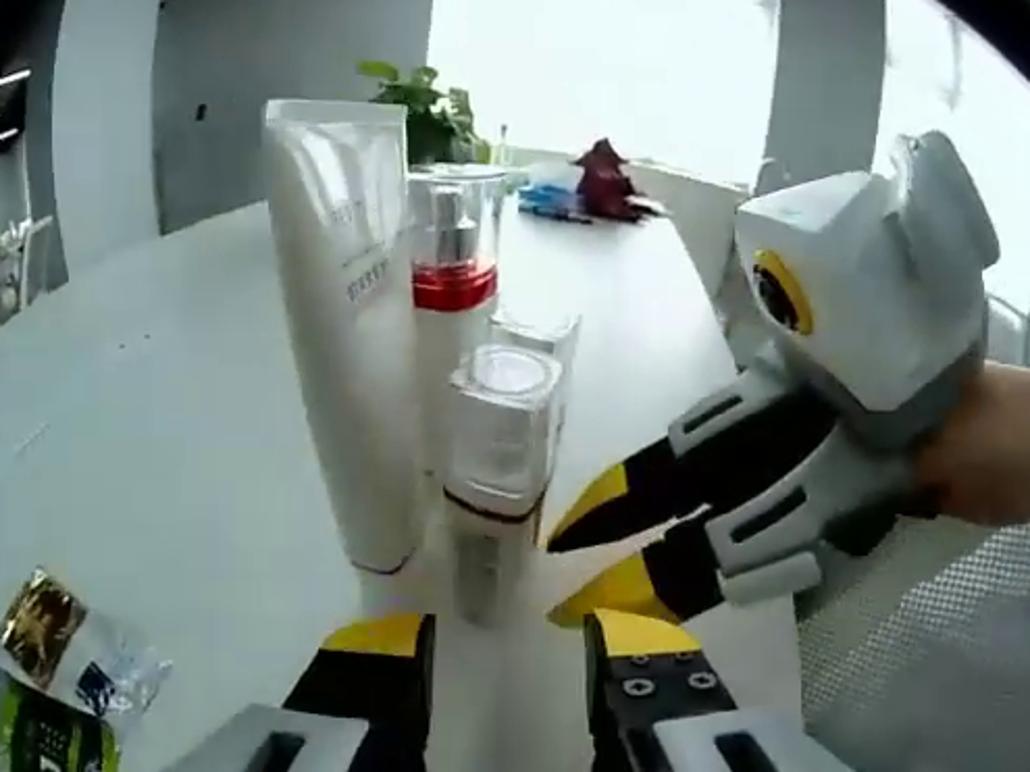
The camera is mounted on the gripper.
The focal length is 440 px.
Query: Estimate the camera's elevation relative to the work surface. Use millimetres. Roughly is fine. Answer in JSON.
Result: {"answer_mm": 179}
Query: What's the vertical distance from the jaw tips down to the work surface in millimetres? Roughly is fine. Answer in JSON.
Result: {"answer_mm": 65}
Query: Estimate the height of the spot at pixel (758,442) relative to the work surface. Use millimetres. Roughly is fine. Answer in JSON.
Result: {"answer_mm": 92}
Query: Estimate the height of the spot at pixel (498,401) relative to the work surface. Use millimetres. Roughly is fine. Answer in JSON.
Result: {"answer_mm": 118}
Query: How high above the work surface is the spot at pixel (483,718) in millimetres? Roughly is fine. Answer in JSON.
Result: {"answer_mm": 0}
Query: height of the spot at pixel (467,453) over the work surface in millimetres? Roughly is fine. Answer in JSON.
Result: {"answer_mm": 100}
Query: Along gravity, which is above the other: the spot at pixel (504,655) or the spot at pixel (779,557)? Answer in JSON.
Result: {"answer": "spot at pixel (779,557)"}
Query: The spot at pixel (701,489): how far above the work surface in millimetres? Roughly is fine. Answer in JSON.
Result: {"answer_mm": 67}
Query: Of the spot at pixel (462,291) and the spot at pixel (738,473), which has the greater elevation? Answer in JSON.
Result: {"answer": "spot at pixel (462,291)"}
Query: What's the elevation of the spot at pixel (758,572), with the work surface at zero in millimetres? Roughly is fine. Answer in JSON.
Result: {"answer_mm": 86}
